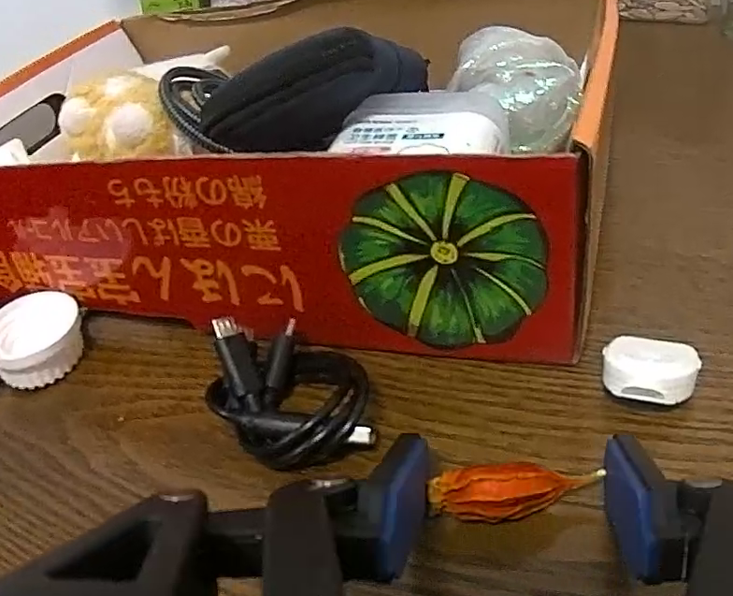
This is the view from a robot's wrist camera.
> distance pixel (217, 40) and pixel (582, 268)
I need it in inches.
It comes to 13.1 in.
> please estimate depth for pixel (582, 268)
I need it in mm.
It's 180 mm away.
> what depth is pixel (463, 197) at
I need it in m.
Looks like 0.175 m.
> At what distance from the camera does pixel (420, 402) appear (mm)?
Depth: 204 mm.
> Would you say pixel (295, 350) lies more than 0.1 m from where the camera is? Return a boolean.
true
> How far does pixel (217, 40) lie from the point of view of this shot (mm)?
Roughly 426 mm.
